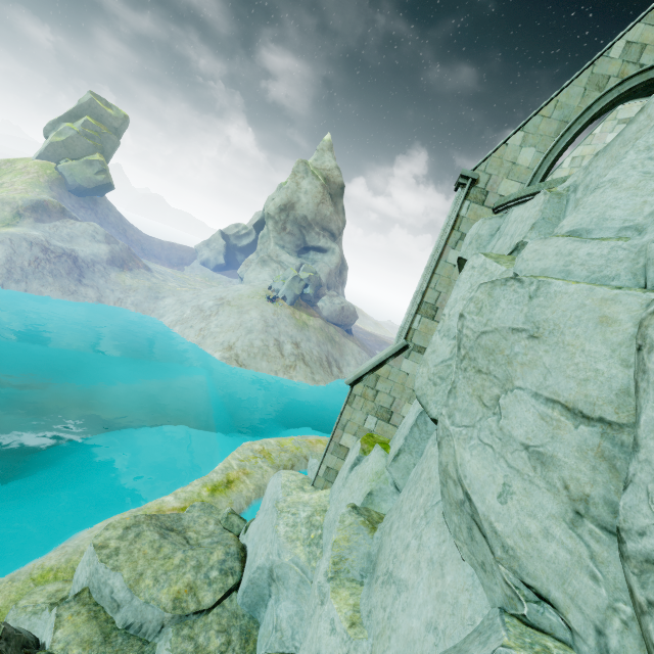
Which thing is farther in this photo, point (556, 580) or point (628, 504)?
point (556, 580)

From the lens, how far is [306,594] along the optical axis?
22.1 ft

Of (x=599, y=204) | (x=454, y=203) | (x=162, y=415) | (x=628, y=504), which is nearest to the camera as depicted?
(x=628, y=504)

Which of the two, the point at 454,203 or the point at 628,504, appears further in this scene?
the point at 454,203

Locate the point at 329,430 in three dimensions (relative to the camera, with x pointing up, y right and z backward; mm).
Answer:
(-11022, 271, -34750)

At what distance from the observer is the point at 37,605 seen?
830 centimetres

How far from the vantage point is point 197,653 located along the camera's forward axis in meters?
6.12

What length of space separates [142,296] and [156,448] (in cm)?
2631

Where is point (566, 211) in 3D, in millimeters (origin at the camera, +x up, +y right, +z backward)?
(1597, 3301, -4504)

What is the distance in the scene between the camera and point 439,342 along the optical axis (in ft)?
15.7

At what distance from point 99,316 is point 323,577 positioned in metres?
38.6

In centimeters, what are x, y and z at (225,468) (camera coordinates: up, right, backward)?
(-755, -543, -1745)

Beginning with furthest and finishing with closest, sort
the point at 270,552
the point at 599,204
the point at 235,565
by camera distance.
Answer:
the point at 235,565
the point at 270,552
the point at 599,204

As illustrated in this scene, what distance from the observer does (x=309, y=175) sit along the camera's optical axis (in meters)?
51.8

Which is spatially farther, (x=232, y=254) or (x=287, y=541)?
(x=232, y=254)

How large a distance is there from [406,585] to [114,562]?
650 cm

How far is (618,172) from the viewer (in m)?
2.80

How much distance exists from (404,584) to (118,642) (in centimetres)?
612

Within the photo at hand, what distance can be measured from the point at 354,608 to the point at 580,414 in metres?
4.03

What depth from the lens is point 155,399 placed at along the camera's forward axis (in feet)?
91.9

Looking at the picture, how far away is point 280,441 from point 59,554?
1245cm

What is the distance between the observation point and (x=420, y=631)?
312 centimetres

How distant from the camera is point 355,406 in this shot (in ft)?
32.3
